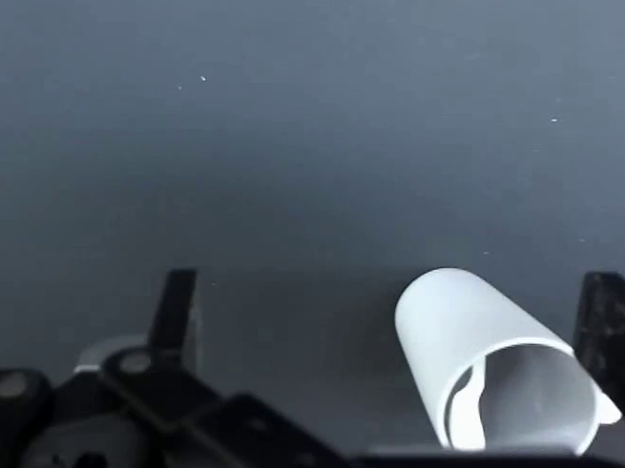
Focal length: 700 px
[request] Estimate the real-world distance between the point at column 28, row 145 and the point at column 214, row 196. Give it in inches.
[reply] That's roughly 4.7 in.
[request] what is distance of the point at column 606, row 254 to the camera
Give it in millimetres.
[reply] Estimated at 492 mm.
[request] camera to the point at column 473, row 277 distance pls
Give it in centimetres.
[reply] Roughly 46.8 cm.
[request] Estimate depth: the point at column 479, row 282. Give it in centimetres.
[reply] Looks like 45.8 cm.
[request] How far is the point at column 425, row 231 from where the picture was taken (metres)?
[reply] 0.470 m.
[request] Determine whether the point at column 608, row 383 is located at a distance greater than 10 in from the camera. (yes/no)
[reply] no
